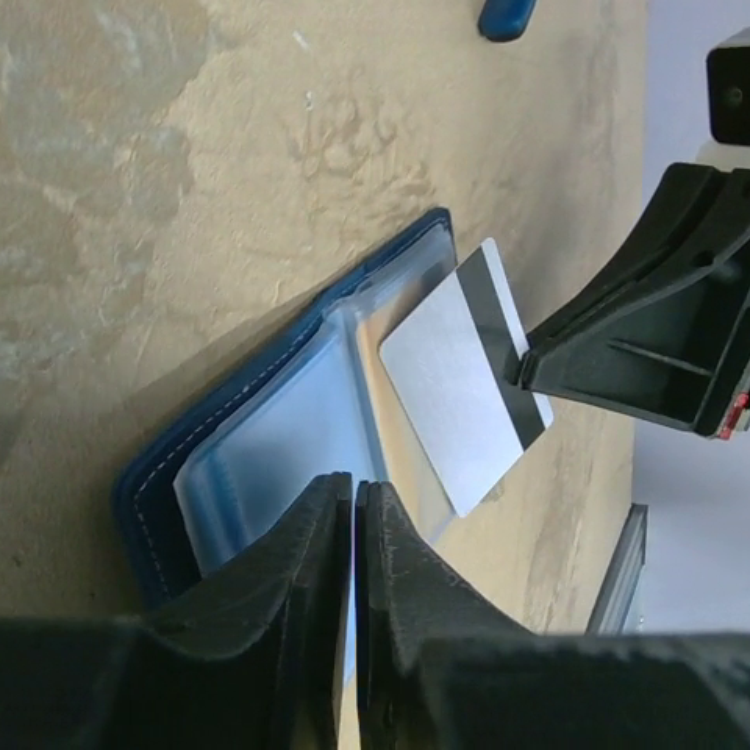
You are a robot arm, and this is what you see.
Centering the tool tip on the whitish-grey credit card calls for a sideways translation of 28 millimetres right.
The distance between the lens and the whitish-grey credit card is 217 millimetres.
